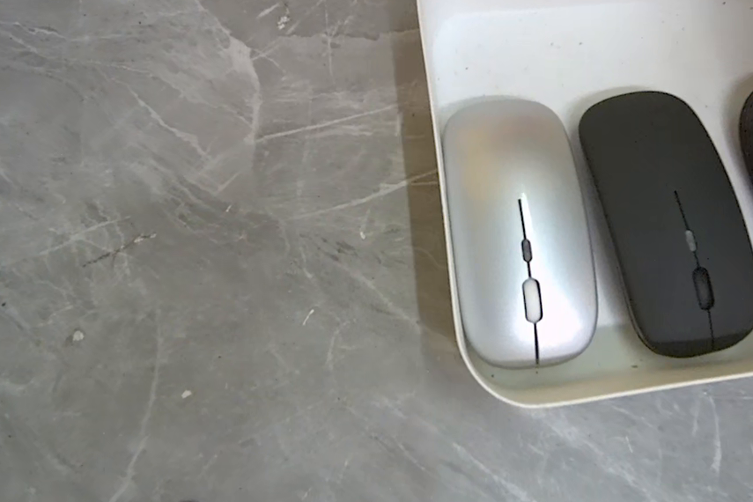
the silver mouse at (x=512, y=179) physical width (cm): 5.7
